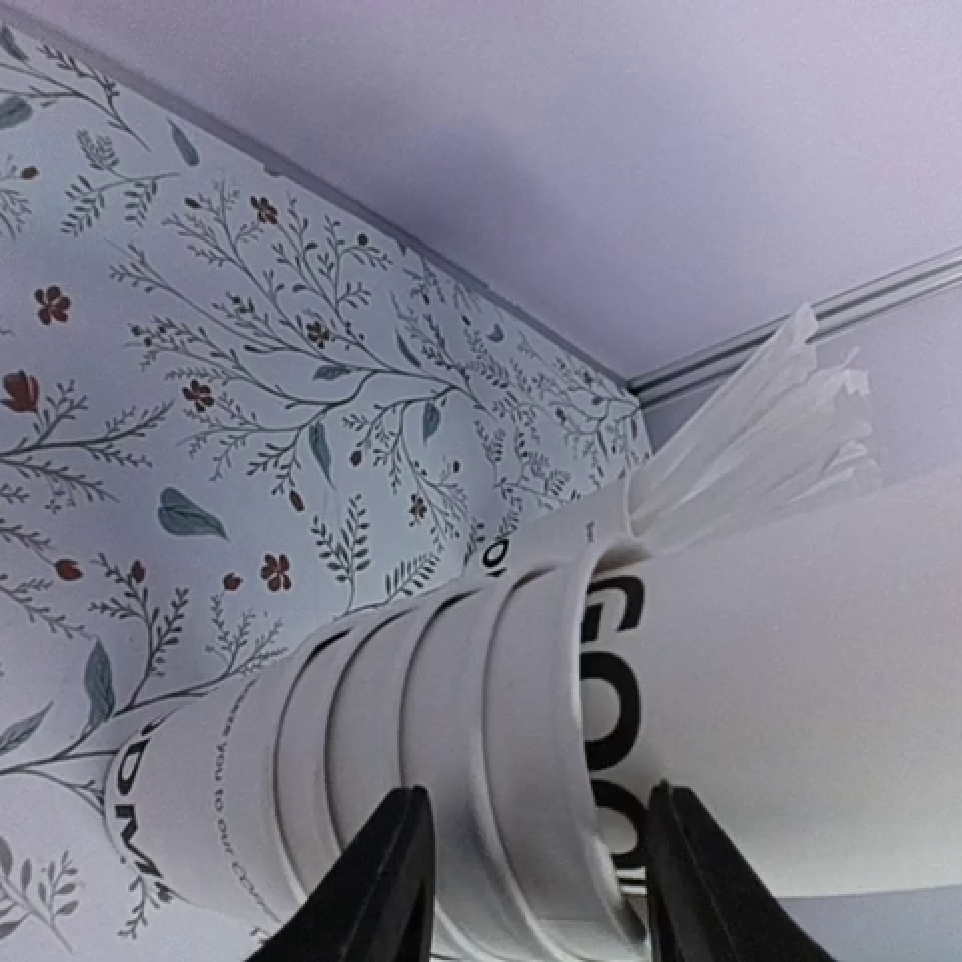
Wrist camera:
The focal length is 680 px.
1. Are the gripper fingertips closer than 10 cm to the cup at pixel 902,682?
Yes.
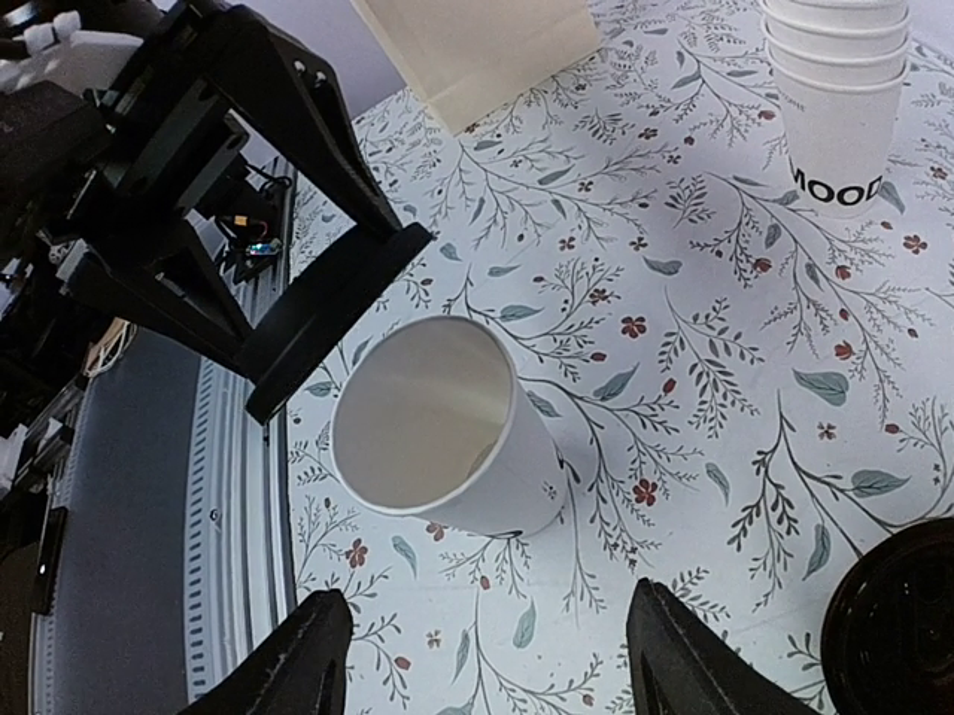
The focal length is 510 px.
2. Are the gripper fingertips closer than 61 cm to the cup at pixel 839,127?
Yes.
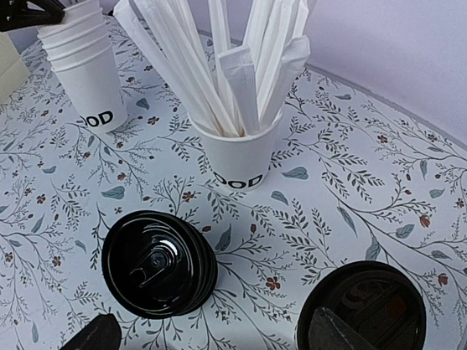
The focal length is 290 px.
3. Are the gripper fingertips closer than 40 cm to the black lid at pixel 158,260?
Yes.
